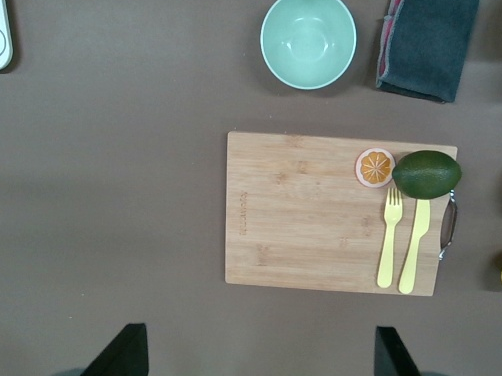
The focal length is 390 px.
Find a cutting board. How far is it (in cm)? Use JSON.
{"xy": [333, 211], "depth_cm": 57.5}
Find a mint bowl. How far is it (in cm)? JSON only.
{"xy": [308, 38], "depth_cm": 51.7}
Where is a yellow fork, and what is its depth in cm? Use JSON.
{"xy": [391, 238], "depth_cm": 57.9}
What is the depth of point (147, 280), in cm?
62.9
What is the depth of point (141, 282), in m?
0.630
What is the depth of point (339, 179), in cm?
56.3
